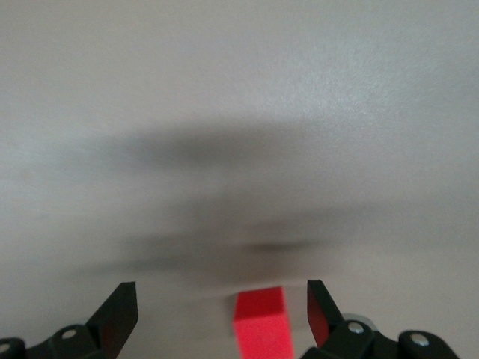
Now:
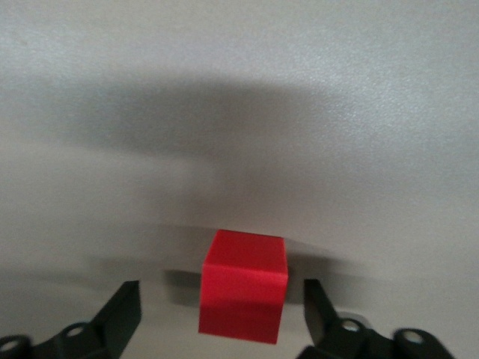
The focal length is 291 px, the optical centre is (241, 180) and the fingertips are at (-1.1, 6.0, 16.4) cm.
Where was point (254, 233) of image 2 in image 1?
[262, 288]
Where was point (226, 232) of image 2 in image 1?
[244, 293]
